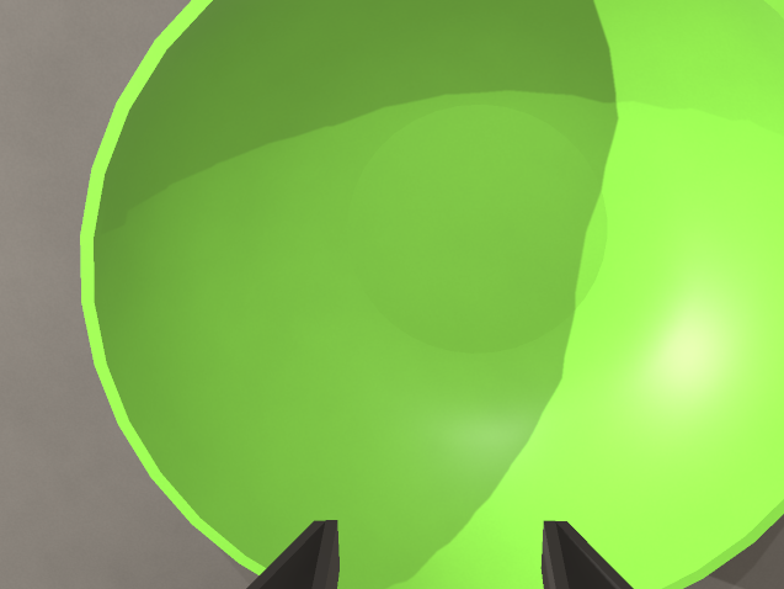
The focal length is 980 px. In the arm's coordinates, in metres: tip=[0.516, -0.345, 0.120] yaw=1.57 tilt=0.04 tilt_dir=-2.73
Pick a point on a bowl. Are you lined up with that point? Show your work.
Bowl: pixel (486, 279)
Going straight down, the gripper lands at: (448, 233)
Error right in the image ≈ 0.011 m
Error up in the image ≈ -0.014 m
Image right, in the arm's axes = (cos(yaw), sin(yaw)) = (cos(1.57), sin(1.57)) = (0.001, 1.000)
Image up, in the arm's axes = (-sin(yaw), cos(yaw)) = (-1.000, 0.001)
Move = error right × image right + error up × image up = 0.011 × (0.001, 1.000) + (-0.014) × (-1.000, 0.001) = (0.014, 0.011) m
New position = tip + move = (0.516, -0.345) + (0.014, 0.011) = (0.530, -0.334) m
Distance to move = √(0.014² + 0.011²) = 0.018 m
Lined up (within 0.02 m)? 0.018 < 0.02, so yes
